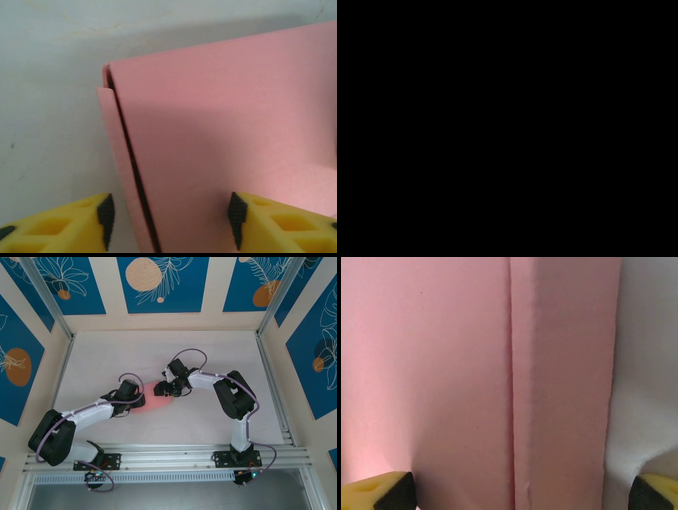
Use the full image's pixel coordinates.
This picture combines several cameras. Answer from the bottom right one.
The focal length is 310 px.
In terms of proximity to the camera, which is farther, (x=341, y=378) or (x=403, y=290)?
(x=341, y=378)

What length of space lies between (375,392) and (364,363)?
0.01 metres

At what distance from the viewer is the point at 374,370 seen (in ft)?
0.32

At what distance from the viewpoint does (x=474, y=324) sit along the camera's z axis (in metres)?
0.07

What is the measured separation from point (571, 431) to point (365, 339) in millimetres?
69

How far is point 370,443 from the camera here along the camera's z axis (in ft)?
0.37

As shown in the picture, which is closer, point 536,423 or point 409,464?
point 536,423

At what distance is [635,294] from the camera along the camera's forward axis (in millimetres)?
79

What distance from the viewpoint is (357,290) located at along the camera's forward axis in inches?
3.70

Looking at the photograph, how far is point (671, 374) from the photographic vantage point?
78 millimetres

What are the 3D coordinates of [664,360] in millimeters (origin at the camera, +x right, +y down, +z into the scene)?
(40, -6, 78)

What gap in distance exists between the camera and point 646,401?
0.275 ft

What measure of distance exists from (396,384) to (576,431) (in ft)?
0.17

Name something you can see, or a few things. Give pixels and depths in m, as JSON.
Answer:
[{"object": "paper box", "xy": [426, 368], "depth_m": 0.081}]

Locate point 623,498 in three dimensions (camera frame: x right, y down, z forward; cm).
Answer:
(3.5, 3.5, 9.5)

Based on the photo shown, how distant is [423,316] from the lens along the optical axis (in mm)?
76

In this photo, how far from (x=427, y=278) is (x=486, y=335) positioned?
0.02 m

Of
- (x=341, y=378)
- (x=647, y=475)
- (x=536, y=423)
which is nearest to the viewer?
(x=536, y=423)
